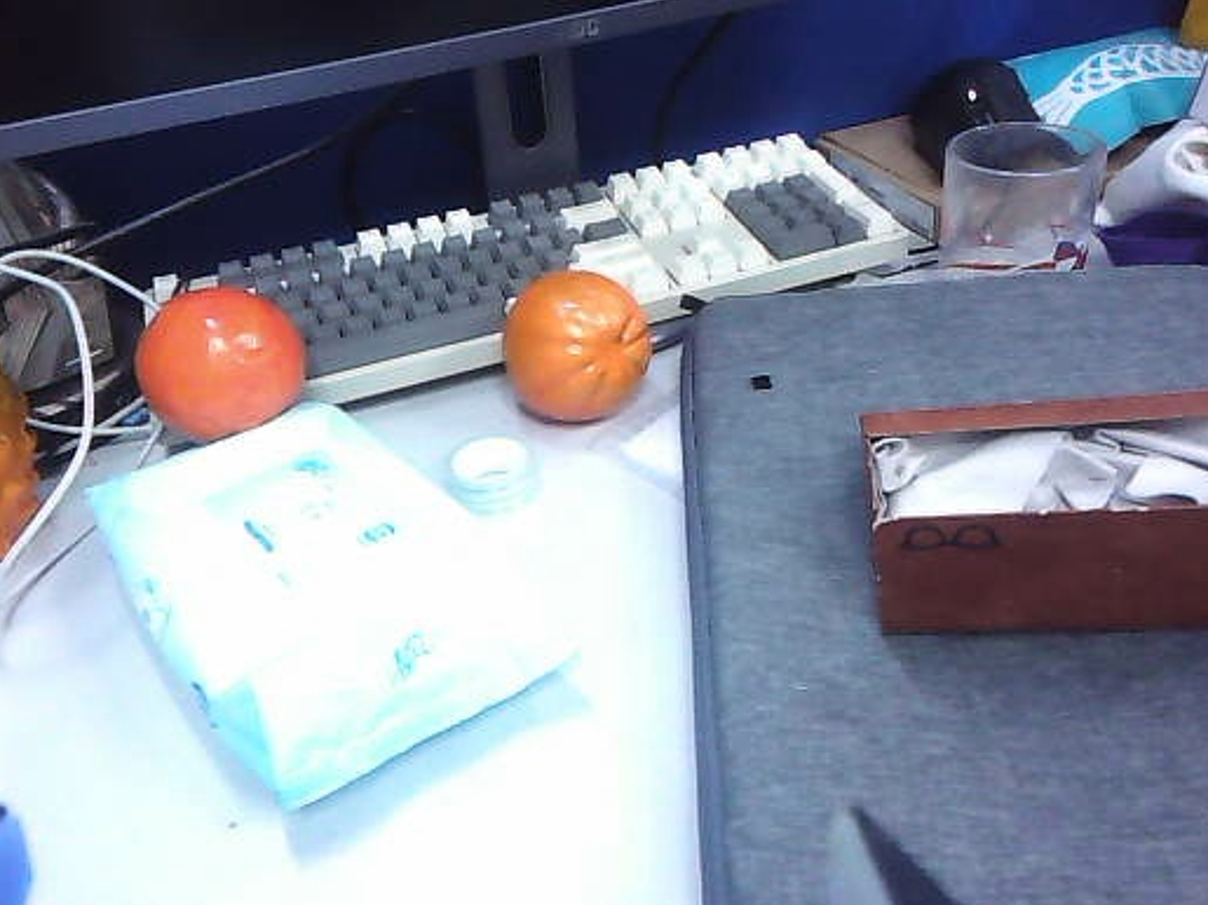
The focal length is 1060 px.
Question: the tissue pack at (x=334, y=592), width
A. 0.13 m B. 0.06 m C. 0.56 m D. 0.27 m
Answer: A. 0.13 m

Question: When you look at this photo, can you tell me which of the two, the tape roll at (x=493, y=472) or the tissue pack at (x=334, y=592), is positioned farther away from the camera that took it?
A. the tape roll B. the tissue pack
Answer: A. the tape roll

